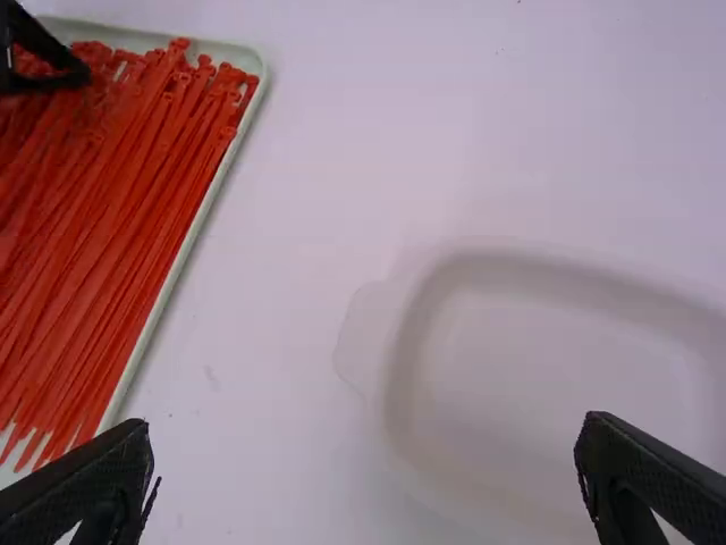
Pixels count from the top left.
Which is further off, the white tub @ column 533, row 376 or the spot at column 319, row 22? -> the spot at column 319, row 22
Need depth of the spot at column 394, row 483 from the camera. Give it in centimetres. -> 25 cm
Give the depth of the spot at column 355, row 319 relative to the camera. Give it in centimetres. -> 24 cm
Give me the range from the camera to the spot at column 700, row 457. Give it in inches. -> 9 in
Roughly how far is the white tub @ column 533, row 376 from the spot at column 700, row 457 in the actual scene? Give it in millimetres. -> 88 mm
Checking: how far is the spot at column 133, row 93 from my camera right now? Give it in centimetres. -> 36 cm
